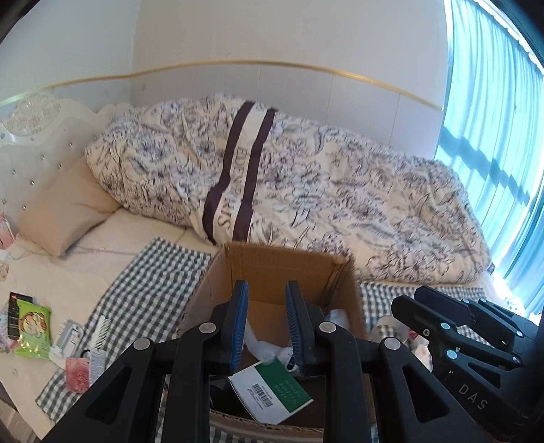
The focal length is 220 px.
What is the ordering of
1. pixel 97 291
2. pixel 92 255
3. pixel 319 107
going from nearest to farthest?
pixel 97 291, pixel 92 255, pixel 319 107

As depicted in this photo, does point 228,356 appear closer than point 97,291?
Yes

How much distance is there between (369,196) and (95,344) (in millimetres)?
818

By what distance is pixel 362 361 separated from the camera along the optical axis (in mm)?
63

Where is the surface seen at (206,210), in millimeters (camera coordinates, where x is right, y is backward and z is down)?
(-158, -511, -28)

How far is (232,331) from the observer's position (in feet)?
0.248

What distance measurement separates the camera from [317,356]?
0.066 m

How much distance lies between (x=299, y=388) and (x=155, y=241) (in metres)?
0.490

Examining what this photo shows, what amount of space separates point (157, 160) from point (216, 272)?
0.478 meters

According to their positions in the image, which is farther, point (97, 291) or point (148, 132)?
point (148, 132)

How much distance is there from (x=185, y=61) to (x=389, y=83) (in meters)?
1.199

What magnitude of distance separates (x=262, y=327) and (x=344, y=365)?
0.359 m

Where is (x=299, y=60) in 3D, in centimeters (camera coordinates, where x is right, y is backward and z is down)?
(15.8, -93.9, -87.2)

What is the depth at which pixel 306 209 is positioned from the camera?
608mm

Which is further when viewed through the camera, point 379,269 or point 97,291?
point 379,269

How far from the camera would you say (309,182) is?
69.4 cm

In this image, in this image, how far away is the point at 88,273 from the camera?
395 millimetres

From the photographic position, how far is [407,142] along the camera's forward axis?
104.6cm

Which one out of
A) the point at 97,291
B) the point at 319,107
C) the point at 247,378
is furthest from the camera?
the point at 319,107

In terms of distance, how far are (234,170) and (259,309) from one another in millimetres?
462

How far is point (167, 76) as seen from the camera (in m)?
1.049

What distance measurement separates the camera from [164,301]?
0.386 metres

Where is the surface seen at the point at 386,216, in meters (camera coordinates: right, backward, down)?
(0.351, -0.602, -0.018)
